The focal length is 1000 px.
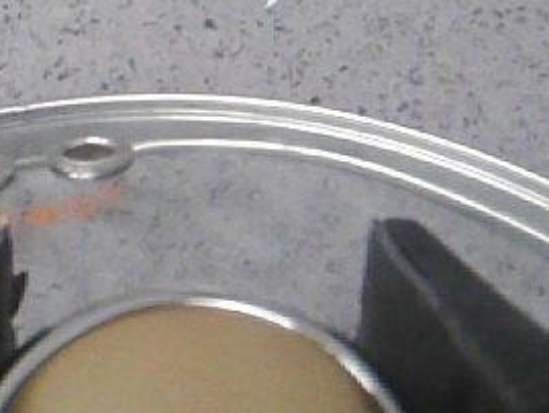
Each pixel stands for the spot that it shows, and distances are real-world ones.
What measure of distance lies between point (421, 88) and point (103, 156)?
0.076 meters

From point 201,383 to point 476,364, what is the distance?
2.6 centimetres

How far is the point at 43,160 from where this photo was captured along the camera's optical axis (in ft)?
0.674

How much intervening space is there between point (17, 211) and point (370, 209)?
0.236 ft

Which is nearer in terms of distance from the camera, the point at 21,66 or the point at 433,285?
the point at 433,285

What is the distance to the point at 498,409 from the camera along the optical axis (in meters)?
0.081

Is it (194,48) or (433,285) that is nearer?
(433,285)

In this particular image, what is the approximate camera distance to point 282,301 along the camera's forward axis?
0.200 metres

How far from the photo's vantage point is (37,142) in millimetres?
204

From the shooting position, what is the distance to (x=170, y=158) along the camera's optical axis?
211 millimetres

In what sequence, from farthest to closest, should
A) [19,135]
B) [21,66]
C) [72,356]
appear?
[21,66]
[19,135]
[72,356]

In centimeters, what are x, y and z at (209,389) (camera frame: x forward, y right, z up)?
(9.6, -0.6, -1.7)

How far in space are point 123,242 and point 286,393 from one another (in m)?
0.111

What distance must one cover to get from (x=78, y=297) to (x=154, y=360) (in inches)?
4.01

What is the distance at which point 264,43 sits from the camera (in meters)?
0.236

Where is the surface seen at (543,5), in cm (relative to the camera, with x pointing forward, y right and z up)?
(25.1, 6.6, 5.0)

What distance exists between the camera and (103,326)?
0.332 feet

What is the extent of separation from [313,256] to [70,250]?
48 millimetres

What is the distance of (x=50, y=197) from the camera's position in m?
0.203

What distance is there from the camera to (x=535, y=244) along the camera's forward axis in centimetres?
21.2

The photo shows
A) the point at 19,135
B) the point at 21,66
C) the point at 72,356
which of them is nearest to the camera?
the point at 72,356

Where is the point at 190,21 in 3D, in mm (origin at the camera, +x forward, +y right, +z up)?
(237, -20, 44)

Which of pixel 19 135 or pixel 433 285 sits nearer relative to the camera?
pixel 433 285
